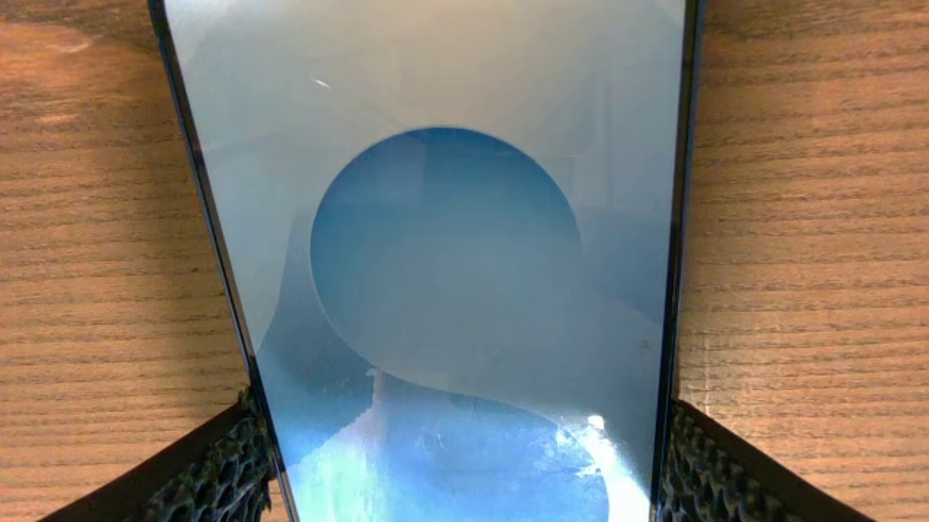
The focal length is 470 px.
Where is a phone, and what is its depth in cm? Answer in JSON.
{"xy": [440, 139], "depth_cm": 7.7}
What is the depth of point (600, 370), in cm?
9.0
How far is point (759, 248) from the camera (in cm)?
8.4
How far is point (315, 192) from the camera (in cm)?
8.0
